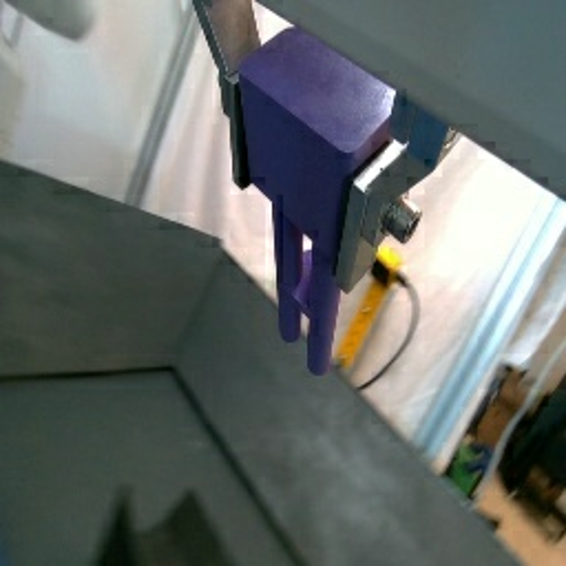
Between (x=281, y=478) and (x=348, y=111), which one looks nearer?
(x=348, y=111)

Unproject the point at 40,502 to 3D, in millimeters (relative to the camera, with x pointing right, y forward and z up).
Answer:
(-232, 338, -161)

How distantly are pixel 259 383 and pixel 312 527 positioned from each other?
0.611 ft

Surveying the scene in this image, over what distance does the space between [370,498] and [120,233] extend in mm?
486

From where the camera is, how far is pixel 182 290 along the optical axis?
2.130 ft

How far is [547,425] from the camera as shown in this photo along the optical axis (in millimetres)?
3695

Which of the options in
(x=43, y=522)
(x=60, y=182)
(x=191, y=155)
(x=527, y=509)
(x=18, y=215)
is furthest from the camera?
(x=527, y=509)

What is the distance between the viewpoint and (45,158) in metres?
0.889

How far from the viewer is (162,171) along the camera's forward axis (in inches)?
40.20

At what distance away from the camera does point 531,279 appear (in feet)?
1.677

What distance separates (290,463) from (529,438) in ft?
14.468

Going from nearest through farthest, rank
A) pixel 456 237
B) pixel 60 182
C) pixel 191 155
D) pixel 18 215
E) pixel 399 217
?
pixel 399 217 < pixel 18 215 < pixel 60 182 < pixel 456 237 < pixel 191 155

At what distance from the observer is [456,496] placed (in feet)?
1.574

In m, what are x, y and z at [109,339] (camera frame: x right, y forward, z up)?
(-0.253, 0.521, -0.061)

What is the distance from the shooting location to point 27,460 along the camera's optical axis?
35.9 cm

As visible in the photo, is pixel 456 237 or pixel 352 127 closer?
pixel 352 127

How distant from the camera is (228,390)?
1.910 ft

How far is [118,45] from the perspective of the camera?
3.044 ft

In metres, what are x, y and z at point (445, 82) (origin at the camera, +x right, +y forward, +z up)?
(0.034, 0.069, 0.031)

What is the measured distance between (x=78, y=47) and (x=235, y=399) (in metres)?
0.790

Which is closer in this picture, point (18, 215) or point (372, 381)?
point (18, 215)

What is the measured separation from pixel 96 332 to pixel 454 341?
567mm

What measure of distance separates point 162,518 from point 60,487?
110 mm
